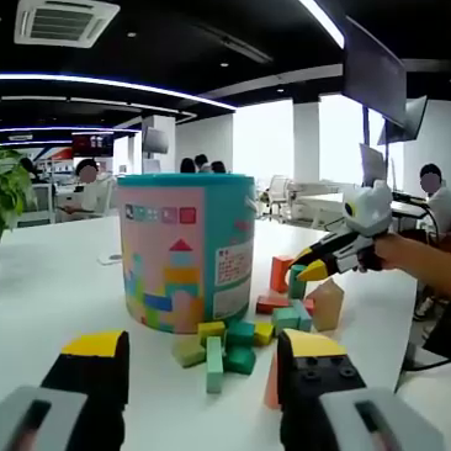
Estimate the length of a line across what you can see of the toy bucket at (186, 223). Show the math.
Actual size ~ 17.0 cm
Edges: (122, 253), (251, 253)
Apparent size = 251 - 122 = 129 px
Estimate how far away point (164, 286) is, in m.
0.31
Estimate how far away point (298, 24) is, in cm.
240.3
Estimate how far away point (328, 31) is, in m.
1.93
